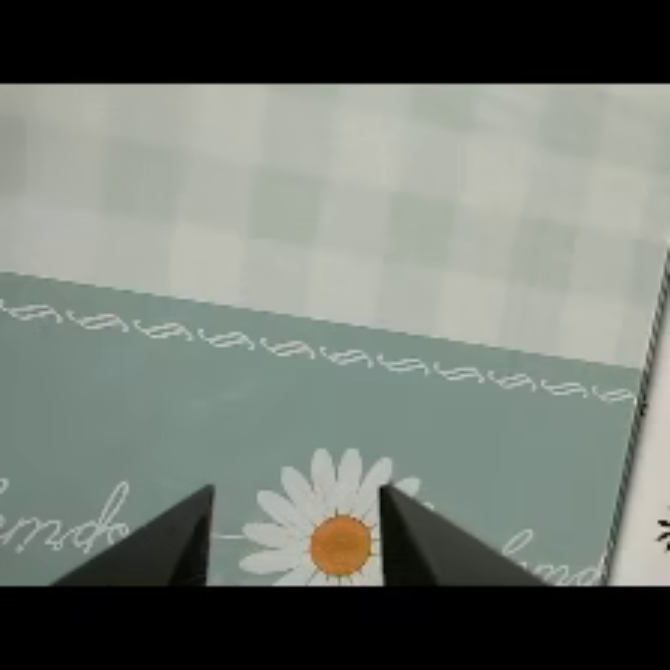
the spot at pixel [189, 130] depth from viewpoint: 378 millimeters.
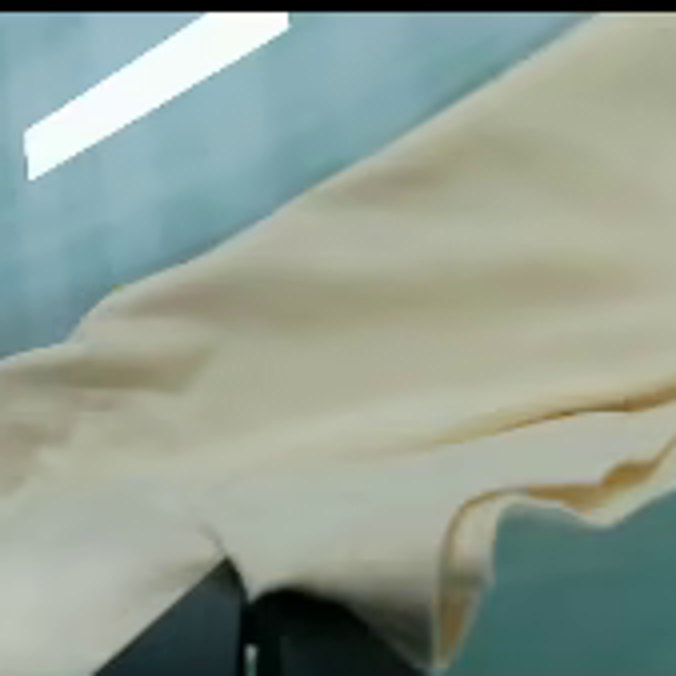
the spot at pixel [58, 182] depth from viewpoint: 527 millimeters.
